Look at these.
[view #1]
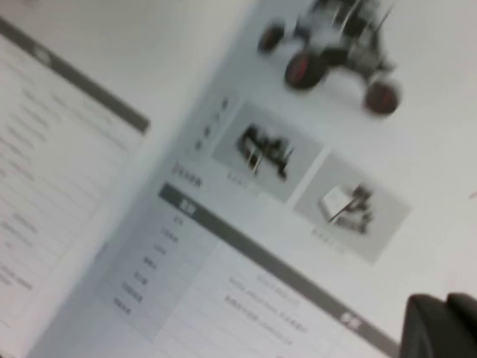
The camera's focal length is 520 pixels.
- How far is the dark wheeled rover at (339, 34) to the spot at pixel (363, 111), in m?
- roughly 0.037 metres
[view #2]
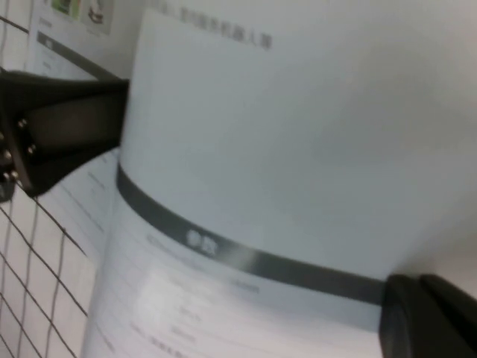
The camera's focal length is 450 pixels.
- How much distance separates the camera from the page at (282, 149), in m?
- roughly 0.129 metres
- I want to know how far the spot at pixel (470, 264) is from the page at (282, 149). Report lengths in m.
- roughly 0.058 metres
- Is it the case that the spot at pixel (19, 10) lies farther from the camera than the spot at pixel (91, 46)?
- yep
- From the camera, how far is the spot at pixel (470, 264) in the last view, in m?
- roughly 0.121 metres
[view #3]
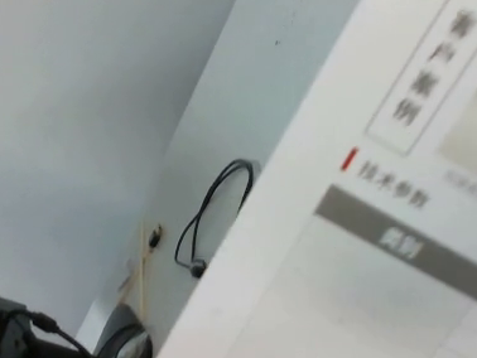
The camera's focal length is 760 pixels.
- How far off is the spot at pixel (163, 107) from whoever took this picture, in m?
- roughly 1.366 metres
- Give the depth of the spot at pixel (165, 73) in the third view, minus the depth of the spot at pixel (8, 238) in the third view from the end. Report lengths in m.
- 1.068 metres
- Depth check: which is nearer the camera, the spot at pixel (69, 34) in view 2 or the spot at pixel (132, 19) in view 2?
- the spot at pixel (132, 19) in view 2
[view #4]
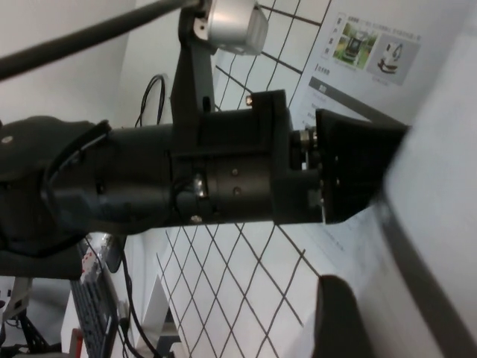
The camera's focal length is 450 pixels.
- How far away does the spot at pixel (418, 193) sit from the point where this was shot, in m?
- roughly 0.260 metres
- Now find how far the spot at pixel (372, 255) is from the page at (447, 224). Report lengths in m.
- roughly 0.057 metres
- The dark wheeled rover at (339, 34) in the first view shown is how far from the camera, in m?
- roughly 0.237 metres
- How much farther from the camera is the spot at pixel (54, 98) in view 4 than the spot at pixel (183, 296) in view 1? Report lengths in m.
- 1.089 metres
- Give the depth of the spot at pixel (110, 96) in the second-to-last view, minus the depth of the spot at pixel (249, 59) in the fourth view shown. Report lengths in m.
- 0.843 metres
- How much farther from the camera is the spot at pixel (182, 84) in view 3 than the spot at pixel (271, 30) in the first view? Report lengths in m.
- 1.101 metres
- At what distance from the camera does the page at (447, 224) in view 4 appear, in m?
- roughly 0.240 metres
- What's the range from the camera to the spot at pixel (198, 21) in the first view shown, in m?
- roughly 0.265 metres
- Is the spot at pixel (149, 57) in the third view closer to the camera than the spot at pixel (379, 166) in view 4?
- nope
